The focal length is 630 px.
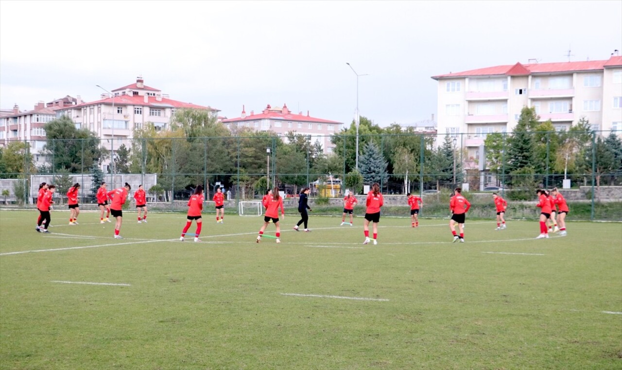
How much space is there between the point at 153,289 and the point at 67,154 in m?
41.5

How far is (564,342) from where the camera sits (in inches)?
293

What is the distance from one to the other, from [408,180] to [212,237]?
784 inches

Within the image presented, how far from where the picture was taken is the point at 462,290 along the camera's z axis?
1109cm

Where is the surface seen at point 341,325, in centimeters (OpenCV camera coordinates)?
(40, 185, 834)

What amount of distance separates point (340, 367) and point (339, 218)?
3175 cm

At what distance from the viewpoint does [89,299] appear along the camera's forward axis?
33.4 feet

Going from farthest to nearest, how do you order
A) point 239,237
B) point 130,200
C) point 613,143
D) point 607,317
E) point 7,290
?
1. point 130,200
2. point 613,143
3. point 239,237
4. point 7,290
5. point 607,317

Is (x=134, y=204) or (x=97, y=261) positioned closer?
(x=97, y=261)

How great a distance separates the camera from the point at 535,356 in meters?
6.84

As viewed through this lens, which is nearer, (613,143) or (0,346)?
(0,346)

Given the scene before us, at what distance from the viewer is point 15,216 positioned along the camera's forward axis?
119 feet

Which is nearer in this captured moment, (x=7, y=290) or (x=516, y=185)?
(x=7, y=290)

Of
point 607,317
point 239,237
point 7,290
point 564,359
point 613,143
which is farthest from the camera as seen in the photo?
point 613,143

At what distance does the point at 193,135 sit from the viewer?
262ft

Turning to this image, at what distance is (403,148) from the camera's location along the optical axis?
49031 mm

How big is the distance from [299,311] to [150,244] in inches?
451

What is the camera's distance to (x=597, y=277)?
1267 centimetres

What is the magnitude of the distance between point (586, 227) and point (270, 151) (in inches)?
972

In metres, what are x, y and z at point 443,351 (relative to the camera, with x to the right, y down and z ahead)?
(1.47, 1.85, 7.05)

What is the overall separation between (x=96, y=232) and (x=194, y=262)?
11.2 metres

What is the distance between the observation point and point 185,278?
1239 centimetres

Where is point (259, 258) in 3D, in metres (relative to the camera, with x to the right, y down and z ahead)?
(-1.32, 1.86, 16.12)
